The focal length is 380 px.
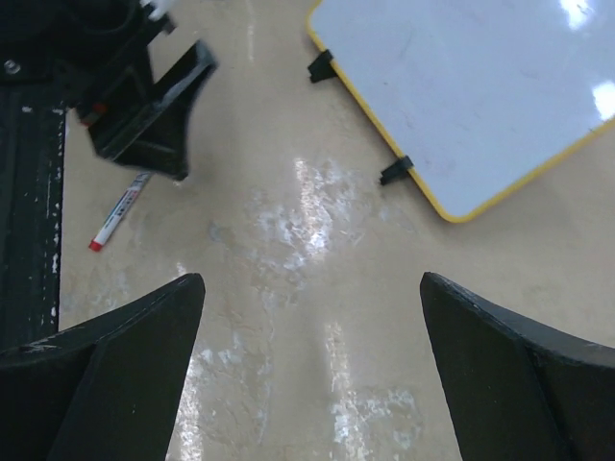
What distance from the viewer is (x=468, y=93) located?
1.140 feet

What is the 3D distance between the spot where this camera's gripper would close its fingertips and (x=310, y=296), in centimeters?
20.3

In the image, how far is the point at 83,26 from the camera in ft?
0.696

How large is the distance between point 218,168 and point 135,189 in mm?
82

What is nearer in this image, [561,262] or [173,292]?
[173,292]

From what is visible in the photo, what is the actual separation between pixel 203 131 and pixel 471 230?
29.7 centimetres

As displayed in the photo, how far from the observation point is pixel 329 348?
334mm

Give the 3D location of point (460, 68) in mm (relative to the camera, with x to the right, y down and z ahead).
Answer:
(136, -157, 351)

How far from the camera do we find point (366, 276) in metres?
0.359

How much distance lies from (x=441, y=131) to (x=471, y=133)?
2.7 cm

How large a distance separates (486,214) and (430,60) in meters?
0.164

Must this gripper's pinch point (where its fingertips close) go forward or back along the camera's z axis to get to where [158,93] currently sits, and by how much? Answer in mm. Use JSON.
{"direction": "forward", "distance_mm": 87}

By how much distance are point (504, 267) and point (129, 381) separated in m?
0.367

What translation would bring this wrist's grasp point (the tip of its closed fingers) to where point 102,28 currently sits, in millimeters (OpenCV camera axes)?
(-124, -140, 70)

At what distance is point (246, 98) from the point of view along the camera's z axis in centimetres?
41.8

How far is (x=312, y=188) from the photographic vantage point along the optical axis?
386 millimetres

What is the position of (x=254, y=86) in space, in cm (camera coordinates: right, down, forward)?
(-6.9, -16.8, 42.4)

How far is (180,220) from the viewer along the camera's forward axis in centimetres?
36.4

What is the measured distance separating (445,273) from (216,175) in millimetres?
247

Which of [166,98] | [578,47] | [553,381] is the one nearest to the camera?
[553,381]

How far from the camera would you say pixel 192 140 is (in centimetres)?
39.5

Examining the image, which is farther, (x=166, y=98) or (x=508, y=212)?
(x=508, y=212)

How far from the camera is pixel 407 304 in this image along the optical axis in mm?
352

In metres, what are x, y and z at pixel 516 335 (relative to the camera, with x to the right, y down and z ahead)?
(0.046, 0.023, 0.086)

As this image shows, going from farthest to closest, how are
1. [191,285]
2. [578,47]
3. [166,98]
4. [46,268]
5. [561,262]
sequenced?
1. [561,262]
2. [46,268]
3. [578,47]
4. [166,98]
5. [191,285]

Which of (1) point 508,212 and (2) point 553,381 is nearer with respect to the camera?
(2) point 553,381

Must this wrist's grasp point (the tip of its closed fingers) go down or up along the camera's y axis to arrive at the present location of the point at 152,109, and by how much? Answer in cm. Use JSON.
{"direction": "up", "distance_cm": 9.8}
